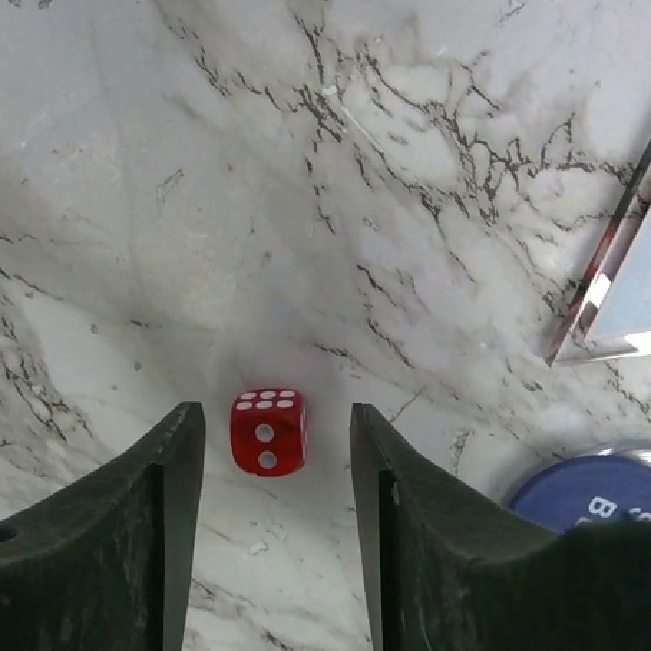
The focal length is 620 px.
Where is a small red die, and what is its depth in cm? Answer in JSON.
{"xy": [270, 409], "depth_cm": 15.2}
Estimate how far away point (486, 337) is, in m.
0.157
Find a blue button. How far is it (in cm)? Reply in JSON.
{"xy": [595, 488], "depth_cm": 15.5}
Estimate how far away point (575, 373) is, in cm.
15.7
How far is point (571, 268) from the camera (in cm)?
15.0
